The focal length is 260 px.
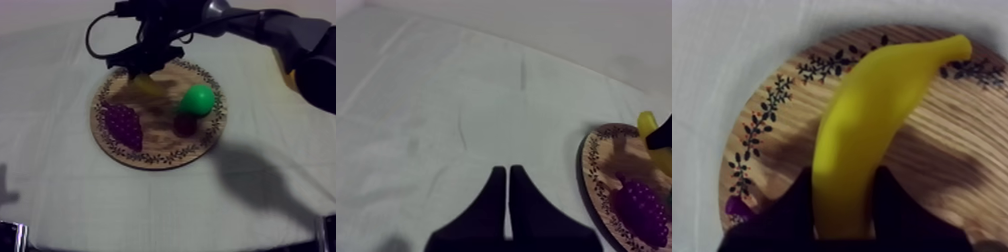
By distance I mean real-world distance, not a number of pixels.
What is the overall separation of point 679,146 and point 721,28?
0.131 meters

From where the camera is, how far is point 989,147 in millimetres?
162

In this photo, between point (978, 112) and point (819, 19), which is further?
point (819, 19)

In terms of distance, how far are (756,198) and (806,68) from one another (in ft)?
0.378

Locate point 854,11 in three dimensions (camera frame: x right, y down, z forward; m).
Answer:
(0.010, -0.088, 0.186)

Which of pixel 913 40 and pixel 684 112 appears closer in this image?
pixel 913 40

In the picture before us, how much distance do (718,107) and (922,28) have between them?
18.7cm

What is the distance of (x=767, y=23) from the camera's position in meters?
0.206

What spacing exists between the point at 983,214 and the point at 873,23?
0.167m

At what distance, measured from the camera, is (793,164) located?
7.97 inches

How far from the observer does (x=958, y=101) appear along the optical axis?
0.542ft

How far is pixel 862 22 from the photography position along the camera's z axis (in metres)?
0.185

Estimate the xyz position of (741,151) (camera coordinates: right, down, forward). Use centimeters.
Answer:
(-8.3, 2.1, 20.9)

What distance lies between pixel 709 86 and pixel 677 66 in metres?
0.059

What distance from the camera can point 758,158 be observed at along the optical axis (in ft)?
0.678

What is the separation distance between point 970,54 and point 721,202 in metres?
0.234

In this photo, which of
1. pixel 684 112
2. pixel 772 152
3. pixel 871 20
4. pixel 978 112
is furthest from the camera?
pixel 684 112

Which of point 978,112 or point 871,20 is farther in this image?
point 871,20

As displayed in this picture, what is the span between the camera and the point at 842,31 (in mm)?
189

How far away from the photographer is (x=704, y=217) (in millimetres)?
239

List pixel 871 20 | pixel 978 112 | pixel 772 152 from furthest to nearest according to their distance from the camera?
pixel 772 152
pixel 871 20
pixel 978 112

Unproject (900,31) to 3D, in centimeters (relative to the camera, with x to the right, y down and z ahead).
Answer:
(4.1, -6.6, 16.8)

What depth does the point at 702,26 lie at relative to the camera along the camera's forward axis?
0.742 ft
